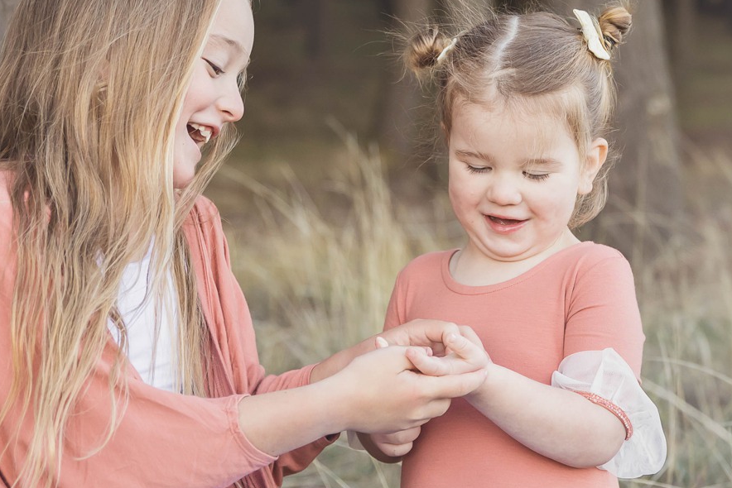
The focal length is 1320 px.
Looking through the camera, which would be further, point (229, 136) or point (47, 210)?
point (229, 136)

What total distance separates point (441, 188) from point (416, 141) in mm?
6774

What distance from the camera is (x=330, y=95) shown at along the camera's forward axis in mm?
19671

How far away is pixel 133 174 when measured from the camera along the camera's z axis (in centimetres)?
217

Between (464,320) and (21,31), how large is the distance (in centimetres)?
90

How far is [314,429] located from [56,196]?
55 centimetres

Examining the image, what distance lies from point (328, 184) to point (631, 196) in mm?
4573

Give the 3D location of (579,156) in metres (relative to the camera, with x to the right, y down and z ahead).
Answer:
(0.37, -0.15, 2.25)

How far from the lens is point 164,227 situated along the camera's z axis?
2270 mm

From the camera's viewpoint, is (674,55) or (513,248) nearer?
(513,248)

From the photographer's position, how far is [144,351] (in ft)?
7.64

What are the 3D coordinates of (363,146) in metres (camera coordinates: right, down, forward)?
(-0.02, -1.02, 13.75)

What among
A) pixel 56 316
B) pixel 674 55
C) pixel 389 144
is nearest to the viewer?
pixel 56 316

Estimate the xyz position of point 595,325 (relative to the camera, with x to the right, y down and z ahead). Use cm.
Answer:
(38, 14, 219)

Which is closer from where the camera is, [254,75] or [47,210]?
[47,210]

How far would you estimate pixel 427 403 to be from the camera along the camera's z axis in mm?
2053

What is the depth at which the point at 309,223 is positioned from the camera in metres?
6.80

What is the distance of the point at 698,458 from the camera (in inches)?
144

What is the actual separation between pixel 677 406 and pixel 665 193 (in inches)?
108

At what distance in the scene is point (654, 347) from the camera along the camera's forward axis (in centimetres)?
435

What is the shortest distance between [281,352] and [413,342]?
2603 mm

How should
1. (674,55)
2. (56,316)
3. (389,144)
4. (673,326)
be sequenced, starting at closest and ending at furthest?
1. (56,316)
2. (673,326)
3. (389,144)
4. (674,55)

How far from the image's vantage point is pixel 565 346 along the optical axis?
2232 mm
